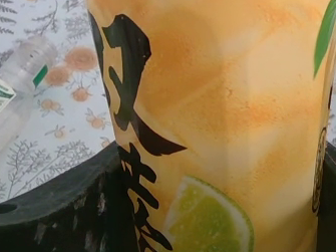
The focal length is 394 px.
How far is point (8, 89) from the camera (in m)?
0.386
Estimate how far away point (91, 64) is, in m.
0.501
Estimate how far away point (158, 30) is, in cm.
7.1
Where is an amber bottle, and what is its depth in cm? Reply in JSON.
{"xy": [216, 45], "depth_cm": 7.1}
